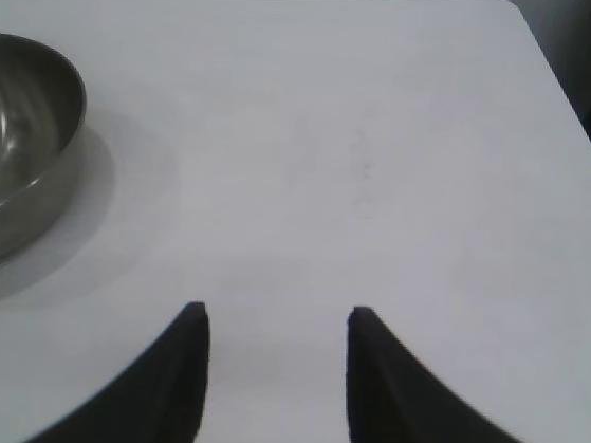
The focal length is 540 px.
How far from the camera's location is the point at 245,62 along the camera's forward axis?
354 mm

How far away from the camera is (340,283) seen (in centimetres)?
24.8

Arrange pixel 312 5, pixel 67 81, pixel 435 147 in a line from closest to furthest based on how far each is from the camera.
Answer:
pixel 67 81 → pixel 435 147 → pixel 312 5

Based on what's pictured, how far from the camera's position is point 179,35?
1.225 ft

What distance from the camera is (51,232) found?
0.875 ft

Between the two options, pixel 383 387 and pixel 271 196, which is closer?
pixel 383 387

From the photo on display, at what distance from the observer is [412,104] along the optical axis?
1.071 feet

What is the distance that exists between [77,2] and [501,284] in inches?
13.96

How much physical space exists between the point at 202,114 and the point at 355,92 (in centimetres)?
9.5

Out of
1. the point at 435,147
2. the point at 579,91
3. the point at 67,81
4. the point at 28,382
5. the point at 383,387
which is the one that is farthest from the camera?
the point at 579,91

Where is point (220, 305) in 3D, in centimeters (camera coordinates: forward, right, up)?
(24.2, -3.3, -3.7)

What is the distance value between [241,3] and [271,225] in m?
0.21

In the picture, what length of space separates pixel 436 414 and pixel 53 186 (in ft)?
0.65

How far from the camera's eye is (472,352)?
228 millimetres

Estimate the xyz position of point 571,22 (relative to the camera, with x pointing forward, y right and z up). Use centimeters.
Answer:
(45.7, 23.0, 16.7)

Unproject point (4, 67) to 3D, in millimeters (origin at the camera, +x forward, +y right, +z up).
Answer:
(268, -145, 77)

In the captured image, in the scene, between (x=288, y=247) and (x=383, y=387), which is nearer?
(x=383, y=387)

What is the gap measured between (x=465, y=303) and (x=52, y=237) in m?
0.20

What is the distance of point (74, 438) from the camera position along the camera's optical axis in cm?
6.9

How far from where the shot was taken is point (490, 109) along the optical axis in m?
0.32

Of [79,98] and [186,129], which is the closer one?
[79,98]

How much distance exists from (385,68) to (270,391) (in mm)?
222

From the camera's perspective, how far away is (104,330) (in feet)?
0.77
